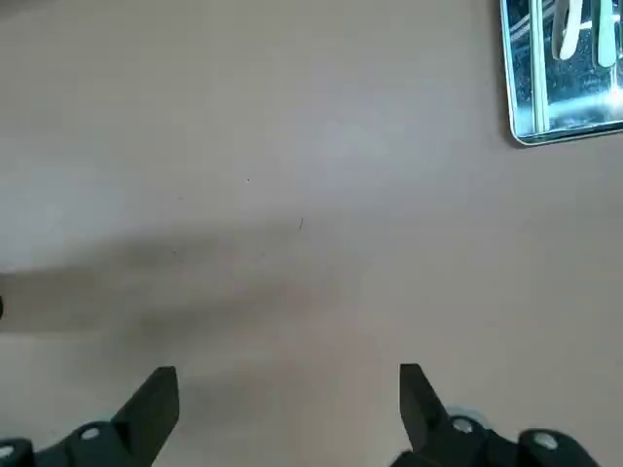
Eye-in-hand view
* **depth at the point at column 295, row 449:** 597 millimetres
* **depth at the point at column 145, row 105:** 529 millimetres
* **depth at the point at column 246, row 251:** 555 millimetres
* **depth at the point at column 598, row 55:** 513 millimetres
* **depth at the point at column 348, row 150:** 534 millimetres
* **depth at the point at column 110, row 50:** 519 millimetres
